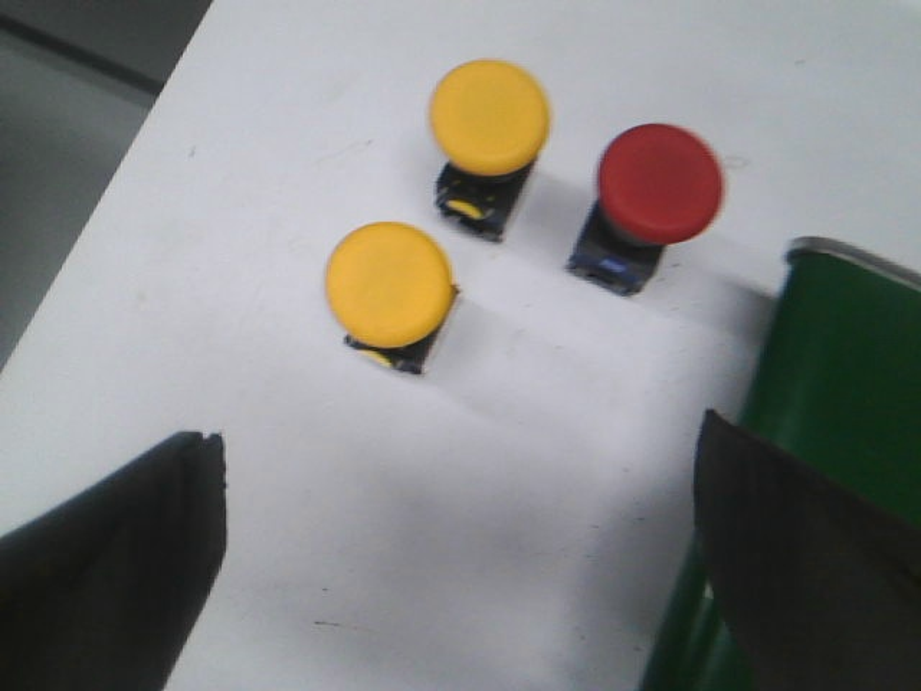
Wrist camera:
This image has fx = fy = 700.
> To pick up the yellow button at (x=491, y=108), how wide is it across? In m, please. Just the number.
0.037
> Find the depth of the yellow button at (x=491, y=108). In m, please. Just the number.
0.219
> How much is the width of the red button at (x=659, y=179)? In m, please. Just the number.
0.037
